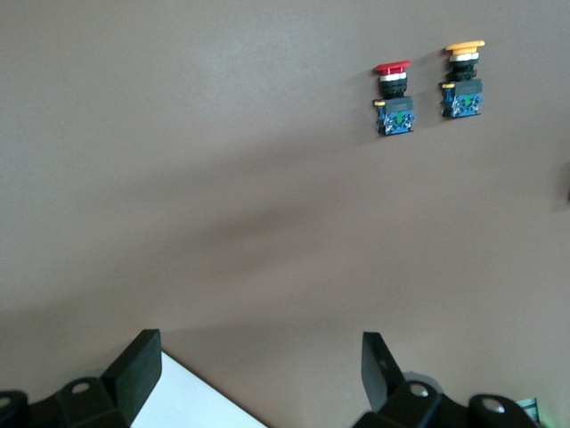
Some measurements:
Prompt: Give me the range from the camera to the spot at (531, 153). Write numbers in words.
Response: Four hundred forty-two millimetres

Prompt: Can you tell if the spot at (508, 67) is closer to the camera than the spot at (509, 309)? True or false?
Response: True

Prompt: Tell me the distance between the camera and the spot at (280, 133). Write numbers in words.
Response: Four hundred eleven millimetres

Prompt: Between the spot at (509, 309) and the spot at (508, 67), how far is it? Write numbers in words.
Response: Three hundred forty-four millimetres

